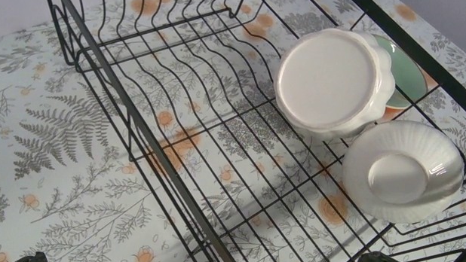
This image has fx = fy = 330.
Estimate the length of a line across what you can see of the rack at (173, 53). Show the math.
True span ≈ 32.3 cm
Opposite edges: (155, 181), (414, 39)
Span in pixels = √((414 - 155)² + (181 - 39)²) = 295 px
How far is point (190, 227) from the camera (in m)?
0.36
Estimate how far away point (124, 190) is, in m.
0.36
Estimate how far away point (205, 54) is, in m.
0.49
